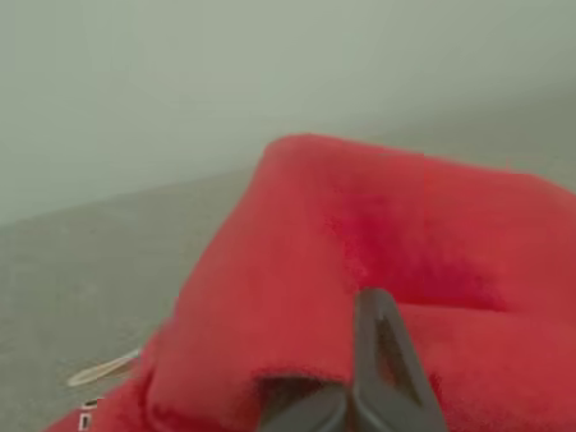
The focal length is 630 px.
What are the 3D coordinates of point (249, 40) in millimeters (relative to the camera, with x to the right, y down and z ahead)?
(-28, -129, 478)

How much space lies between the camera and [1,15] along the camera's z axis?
38.8 cm

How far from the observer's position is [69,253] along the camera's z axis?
295 millimetres

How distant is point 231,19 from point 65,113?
0.13 metres

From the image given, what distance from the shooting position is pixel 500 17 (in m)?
0.58

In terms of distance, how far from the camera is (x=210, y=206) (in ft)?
1.08

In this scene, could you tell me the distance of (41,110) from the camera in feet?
1.42

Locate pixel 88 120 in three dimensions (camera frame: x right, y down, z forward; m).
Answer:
(-0.137, -0.065, 0.454)

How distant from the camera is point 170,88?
18.48 inches

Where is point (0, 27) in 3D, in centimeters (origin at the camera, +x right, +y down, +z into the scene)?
(-16.9, -11.0, 39.2)

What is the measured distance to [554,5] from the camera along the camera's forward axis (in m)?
0.59

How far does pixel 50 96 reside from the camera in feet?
1.41

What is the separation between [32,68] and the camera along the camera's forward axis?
1.359ft
